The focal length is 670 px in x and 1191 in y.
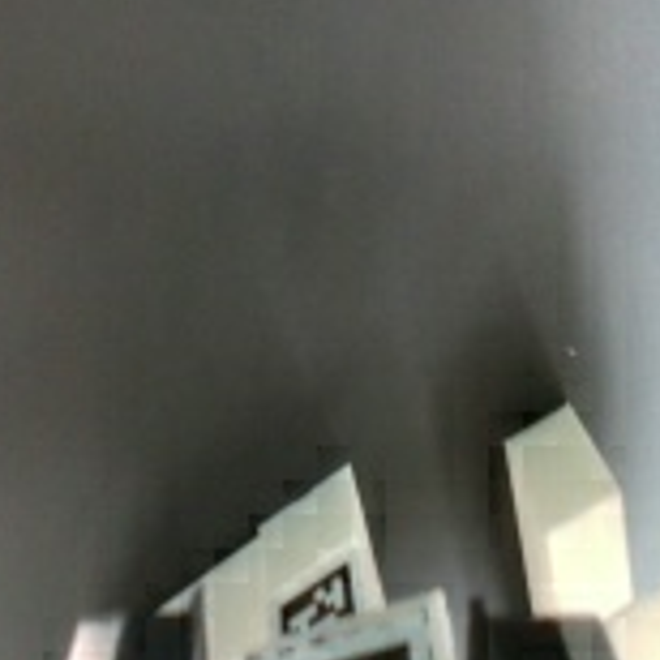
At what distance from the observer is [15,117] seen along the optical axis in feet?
0.588

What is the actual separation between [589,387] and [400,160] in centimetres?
7.5

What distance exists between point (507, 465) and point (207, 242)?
103mm

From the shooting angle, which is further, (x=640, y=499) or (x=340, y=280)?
(x=640, y=499)

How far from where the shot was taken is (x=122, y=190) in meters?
0.187

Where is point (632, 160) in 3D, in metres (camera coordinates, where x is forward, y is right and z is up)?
(0.205, 0.089, 0.028)

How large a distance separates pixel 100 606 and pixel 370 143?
0.386 ft

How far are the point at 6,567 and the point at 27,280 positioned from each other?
0.054 metres

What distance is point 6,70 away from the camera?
17.7 centimetres

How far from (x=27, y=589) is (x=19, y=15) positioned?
3.92 inches

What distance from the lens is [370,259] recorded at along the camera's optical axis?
201mm

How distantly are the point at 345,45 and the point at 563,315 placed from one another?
0.083m

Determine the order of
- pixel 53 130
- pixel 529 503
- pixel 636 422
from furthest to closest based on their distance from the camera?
pixel 636 422 > pixel 529 503 > pixel 53 130

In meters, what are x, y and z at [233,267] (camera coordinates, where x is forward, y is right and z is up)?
(0.196, -0.028, 0.010)

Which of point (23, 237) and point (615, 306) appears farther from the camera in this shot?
point (615, 306)

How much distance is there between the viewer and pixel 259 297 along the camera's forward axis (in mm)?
199

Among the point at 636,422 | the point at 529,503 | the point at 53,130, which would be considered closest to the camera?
the point at 53,130

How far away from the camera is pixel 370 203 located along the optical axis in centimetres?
19.8

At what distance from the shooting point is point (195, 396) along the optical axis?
0.203m

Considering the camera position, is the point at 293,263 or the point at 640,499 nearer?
the point at 293,263

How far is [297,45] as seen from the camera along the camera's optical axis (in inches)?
7.30

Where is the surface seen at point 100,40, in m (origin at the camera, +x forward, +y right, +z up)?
(0.178, -0.062, 0.044)

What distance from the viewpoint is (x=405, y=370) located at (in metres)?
0.210
